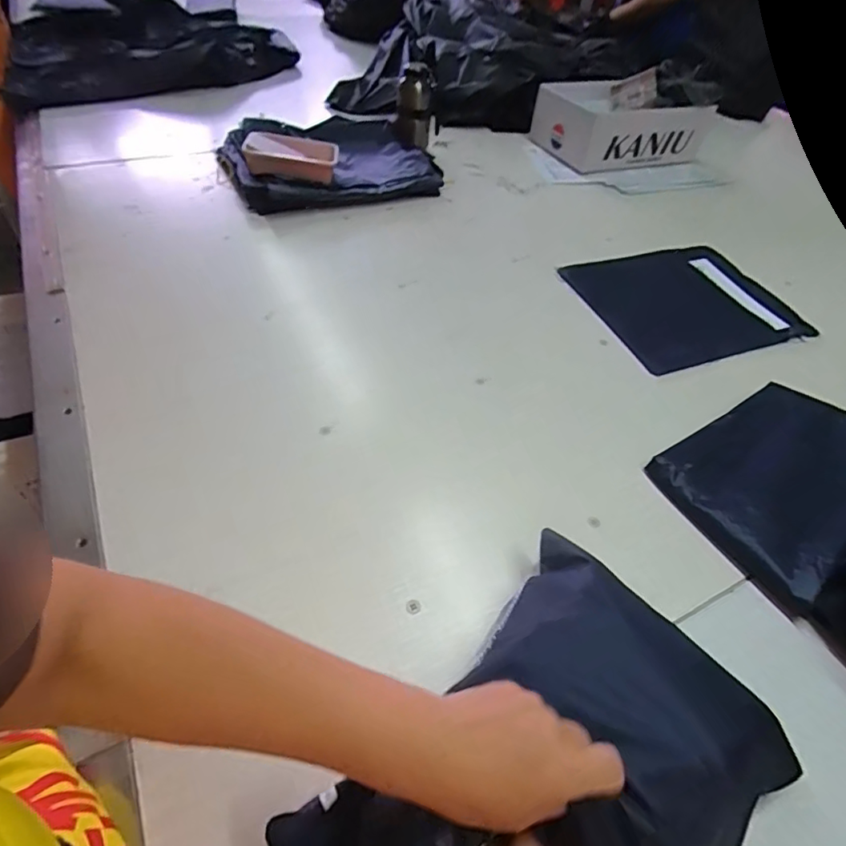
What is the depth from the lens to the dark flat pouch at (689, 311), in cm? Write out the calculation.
Opposite edges: (559, 269), (817, 334)
Real size across the view ≈ 45.2 cm
Size in the image = √((817 - 559)² + (334 - 269)²) = 266 px
Focal length ≈ 520 px
Distance from the camera = focal length · real size / size in the image = 520 · 45.2 / 266 = 88.4 cm
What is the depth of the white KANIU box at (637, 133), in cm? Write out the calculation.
Opposite edges: (533, 113), (697, 152)
Real size across the view ≈ 41.0 cm
Size in the image = √((697 - 533)² + (152 - 113)²) = 169 px
Distance from the camera = focal length · real size / size in the image = 520 · 41.0 / 169 = 126.2 cm
